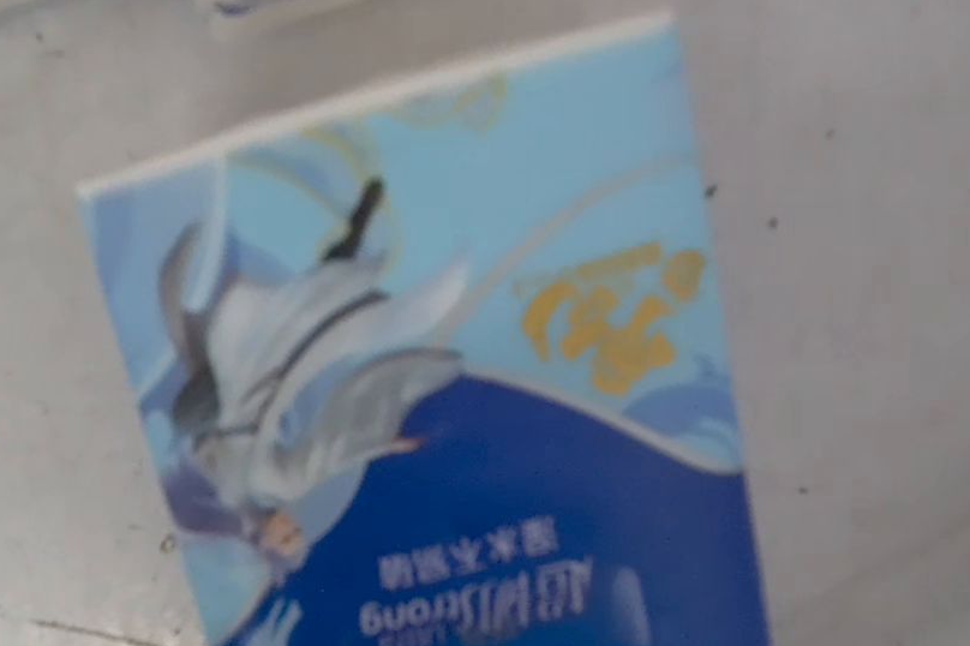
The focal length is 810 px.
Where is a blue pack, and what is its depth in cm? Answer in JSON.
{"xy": [441, 479], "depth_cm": 6.7}
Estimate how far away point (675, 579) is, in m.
0.068
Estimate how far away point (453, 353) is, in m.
0.065
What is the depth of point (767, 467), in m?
0.097
